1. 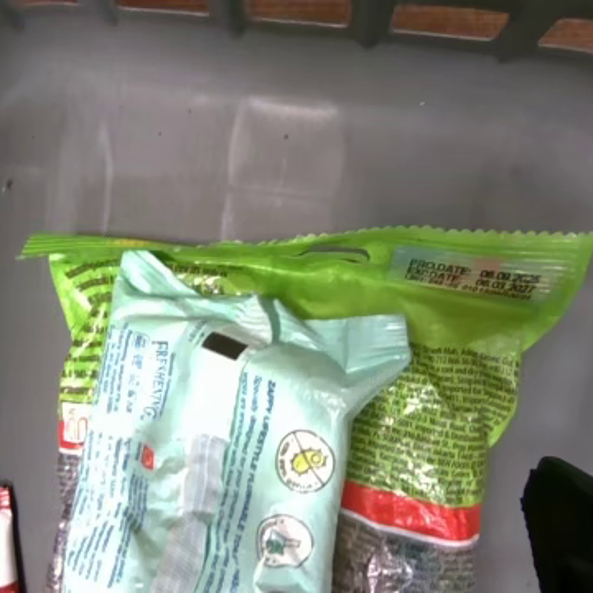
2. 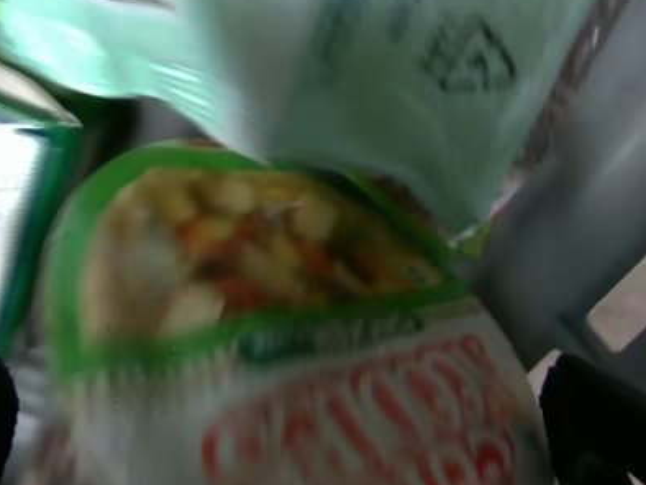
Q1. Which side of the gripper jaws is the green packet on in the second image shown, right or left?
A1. left

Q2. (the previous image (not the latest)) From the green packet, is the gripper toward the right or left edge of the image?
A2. left

